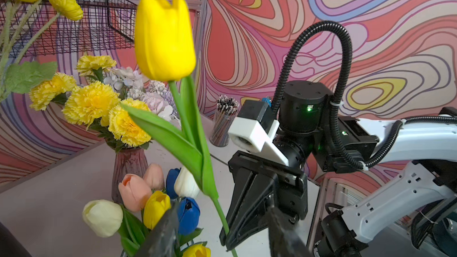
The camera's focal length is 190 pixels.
Straight-line range from the fingertips to the blue tulip at (188, 210): 13.7cm.
The separation between the fingertips and the vase at (130, 162) measures 42.0cm.
